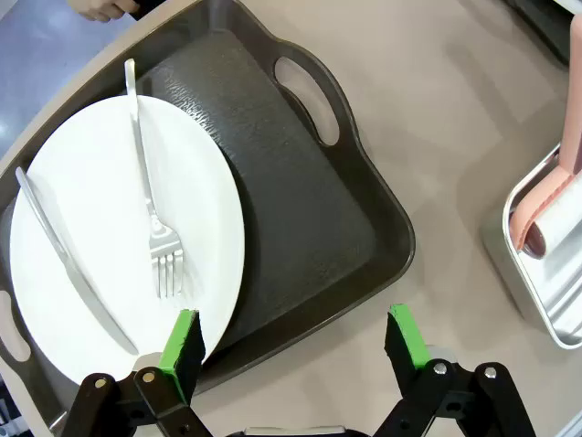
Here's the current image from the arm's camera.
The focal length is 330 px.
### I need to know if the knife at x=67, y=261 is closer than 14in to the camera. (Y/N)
Y

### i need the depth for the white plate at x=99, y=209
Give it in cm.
25.4cm

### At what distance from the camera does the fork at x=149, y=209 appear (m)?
0.241m

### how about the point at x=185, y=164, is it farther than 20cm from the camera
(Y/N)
Y

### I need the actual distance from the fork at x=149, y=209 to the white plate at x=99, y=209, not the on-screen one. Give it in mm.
57mm

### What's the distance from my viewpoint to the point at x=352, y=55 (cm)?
25.5cm

